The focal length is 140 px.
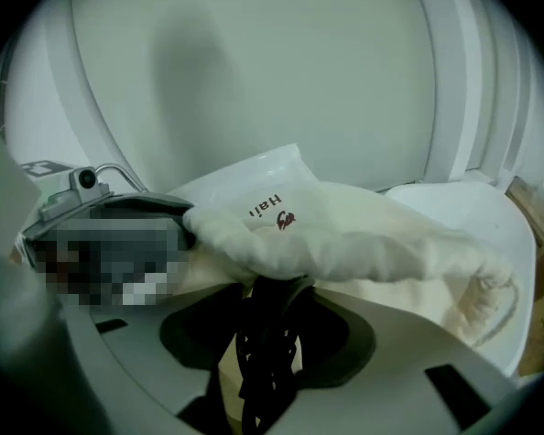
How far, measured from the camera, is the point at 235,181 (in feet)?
1.330

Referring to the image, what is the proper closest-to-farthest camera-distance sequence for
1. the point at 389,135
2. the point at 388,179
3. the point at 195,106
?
1. the point at 195,106
2. the point at 389,135
3. the point at 388,179

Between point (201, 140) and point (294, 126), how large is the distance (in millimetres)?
361

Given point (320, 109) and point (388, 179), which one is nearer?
point (320, 109)

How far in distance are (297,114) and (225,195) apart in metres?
0.383

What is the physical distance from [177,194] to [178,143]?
225 mm

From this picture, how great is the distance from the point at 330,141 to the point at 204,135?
0.491 meters

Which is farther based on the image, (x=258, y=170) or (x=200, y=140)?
(x=200, y=140)

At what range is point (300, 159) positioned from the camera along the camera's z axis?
36.2 cm

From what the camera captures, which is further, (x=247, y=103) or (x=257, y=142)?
(x=257, y=142)

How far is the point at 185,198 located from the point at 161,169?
276 millimetres

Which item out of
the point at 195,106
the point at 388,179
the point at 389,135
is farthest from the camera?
the point at 388,179

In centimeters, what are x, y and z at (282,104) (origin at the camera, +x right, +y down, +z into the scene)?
(3.7, -39.2, 40.2)

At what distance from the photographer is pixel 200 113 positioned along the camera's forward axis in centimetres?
39.7

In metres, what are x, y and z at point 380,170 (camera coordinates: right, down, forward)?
(0.544, -0.234, 0.570)

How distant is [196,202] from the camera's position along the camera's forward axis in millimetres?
416

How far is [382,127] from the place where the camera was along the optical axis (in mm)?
437

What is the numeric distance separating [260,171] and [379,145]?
0.559 m

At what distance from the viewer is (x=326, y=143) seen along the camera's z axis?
495mm

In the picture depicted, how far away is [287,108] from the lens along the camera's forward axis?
1.348 ft

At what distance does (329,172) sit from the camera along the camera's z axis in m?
0.579

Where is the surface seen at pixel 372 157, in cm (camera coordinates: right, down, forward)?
(46.4, -27.6, 53.0)

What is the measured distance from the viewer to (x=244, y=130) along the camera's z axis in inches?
17.93
